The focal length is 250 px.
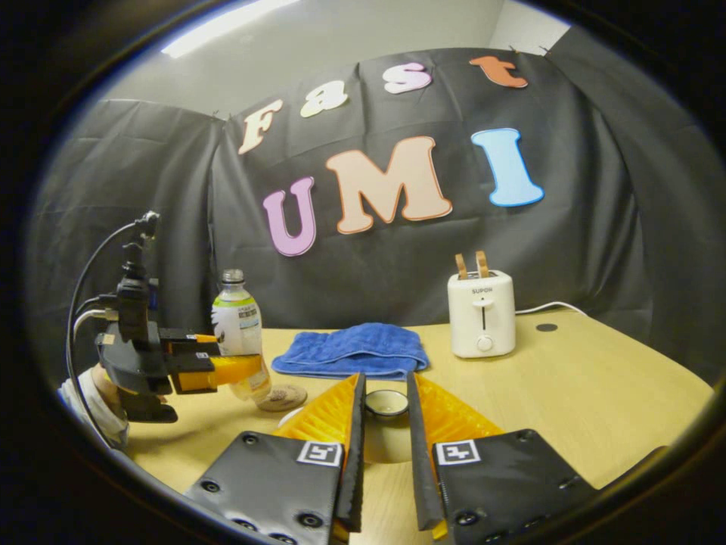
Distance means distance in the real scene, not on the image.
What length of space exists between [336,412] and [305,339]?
0.554 metres

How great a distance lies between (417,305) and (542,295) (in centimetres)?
44.3

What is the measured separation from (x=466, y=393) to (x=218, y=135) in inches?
76.07

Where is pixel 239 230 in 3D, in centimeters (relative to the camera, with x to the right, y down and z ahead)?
(-63.5, -24.2, 111.0)

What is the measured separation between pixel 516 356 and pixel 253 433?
0.488 metres

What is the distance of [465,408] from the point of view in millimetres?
87

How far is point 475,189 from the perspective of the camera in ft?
2.338

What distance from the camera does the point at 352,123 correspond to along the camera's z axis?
32.73 inches

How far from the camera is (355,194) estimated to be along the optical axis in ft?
2.748

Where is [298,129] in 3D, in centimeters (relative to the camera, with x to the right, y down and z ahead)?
(-33.3, -77.9, 95.2)

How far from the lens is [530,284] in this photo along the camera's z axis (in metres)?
0.651

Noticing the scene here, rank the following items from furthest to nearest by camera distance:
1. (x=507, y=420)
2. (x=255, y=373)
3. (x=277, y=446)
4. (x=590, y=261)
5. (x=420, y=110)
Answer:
(x=420, y=110), (x=590, y=261), (x=255, y=373), (x=507, y=420), (x=277, y=446)

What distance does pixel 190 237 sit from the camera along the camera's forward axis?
1048 millimetres

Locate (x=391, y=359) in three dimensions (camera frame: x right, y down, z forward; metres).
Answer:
(0.052, 0.191, 0.442)

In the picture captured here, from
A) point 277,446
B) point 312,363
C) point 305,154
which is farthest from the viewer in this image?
point 305,154

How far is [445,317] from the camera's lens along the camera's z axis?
2.589ft

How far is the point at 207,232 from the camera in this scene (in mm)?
1137

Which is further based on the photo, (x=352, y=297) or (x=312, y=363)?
(x=352, y=297)

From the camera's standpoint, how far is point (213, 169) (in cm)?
115.9

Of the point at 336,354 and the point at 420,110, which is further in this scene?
the point at 420,110

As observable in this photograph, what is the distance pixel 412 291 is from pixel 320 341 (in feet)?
1.262

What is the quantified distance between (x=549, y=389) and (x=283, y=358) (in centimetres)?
55.9

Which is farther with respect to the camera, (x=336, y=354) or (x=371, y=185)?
(x=371, y=185)
